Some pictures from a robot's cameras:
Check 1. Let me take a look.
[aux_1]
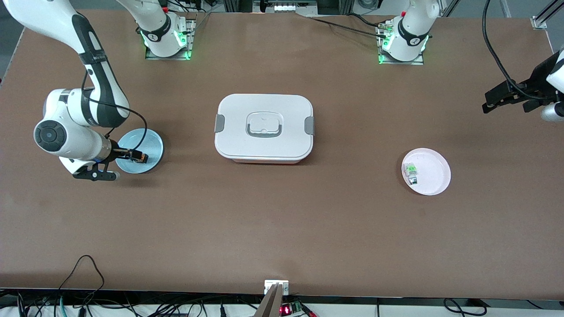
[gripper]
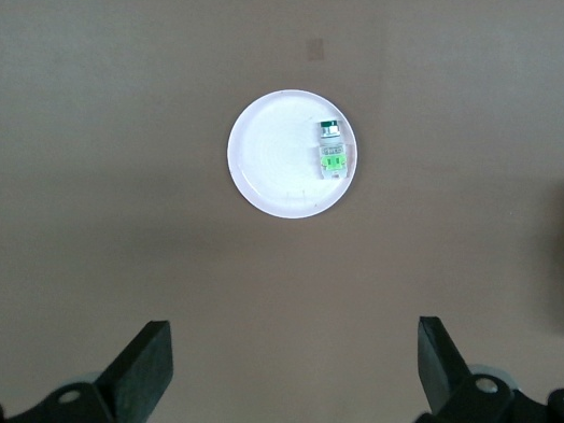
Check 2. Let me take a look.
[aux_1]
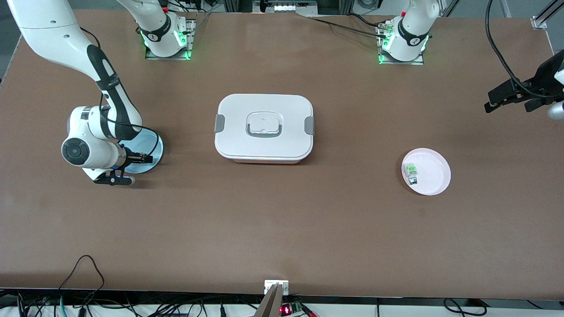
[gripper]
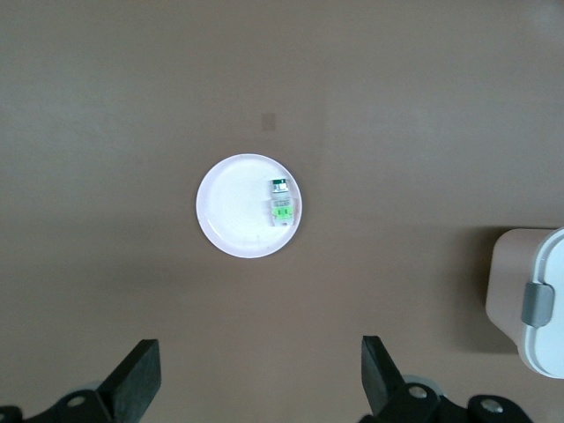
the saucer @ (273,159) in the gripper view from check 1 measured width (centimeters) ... 18.6
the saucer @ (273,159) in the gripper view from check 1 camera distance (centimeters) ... 60.8
